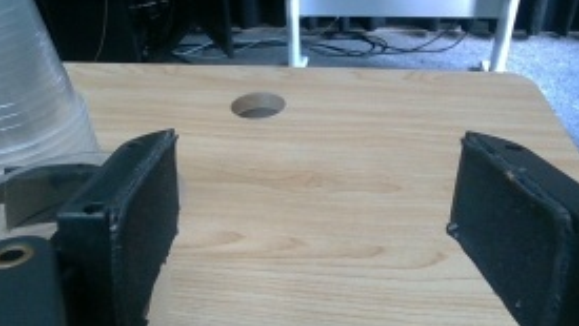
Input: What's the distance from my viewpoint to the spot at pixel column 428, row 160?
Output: ~338 mm
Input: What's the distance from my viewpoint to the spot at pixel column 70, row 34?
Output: ~1488 mm
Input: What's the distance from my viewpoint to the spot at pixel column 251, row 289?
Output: ~250 mm
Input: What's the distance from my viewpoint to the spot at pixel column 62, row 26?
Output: ~1467 mm
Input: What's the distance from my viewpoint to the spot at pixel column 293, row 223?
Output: ~290 mm
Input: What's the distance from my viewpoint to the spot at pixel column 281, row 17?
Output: ~2230 mm
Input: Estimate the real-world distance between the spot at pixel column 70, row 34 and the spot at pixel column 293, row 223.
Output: ~1485 mm
